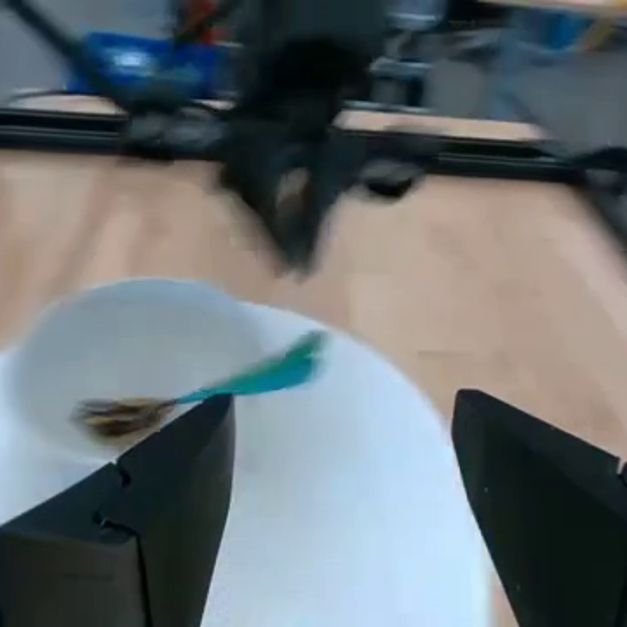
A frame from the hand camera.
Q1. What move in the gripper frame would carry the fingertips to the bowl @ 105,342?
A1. 13.0 centimeters to the left / 8.8 centimeters down / 23.9 centimeters forward.

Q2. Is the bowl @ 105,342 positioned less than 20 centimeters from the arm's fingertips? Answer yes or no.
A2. No.

